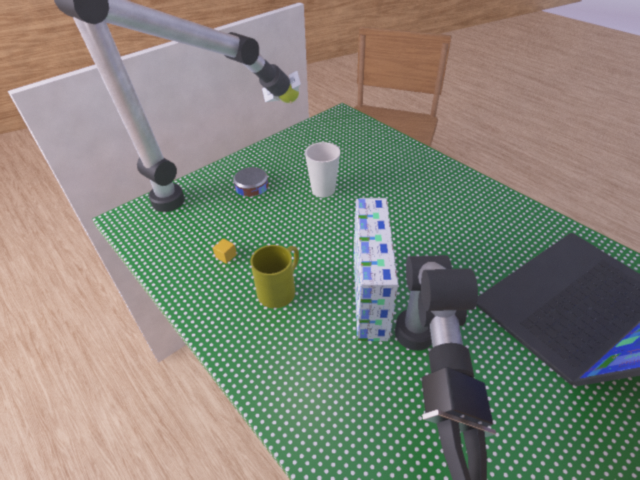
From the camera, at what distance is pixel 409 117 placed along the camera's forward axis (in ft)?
7.285

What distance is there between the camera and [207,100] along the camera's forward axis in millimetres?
1311

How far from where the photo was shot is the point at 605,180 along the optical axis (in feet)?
8.393

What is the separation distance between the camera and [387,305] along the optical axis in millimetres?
720

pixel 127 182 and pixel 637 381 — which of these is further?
pixel 127 182

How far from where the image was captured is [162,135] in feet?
4.176

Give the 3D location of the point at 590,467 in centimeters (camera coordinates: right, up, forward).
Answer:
(39.1, -32.9, 63.8)

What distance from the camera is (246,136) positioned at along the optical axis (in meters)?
1.481

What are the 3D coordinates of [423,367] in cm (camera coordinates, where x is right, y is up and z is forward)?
(17.7, -21.8, 75.6)

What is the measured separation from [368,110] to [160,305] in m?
1.720

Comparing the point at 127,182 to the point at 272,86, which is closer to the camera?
the point at 272,86

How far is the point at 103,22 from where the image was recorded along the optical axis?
0.769 metres

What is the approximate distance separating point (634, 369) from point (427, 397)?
0.305 m

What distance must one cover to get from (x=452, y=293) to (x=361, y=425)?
0.281 m

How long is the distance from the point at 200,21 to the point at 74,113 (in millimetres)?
2484

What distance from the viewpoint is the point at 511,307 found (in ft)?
2.709

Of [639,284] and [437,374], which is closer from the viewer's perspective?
[437,374]
